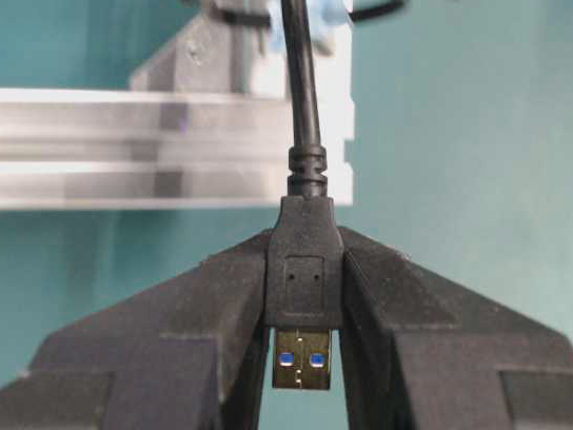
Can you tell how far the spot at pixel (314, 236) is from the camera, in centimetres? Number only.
12.1

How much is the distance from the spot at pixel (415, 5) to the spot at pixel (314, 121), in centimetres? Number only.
10.6

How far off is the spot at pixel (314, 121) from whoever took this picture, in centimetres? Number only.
13.1

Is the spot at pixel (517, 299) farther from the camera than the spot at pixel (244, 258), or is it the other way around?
spot at pixel (517, 299)

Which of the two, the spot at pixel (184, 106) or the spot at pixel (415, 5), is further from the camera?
spot at pixel (415, 5)

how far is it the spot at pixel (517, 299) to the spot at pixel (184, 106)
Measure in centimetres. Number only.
13.7

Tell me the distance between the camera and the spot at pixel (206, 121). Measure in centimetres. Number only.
17.8

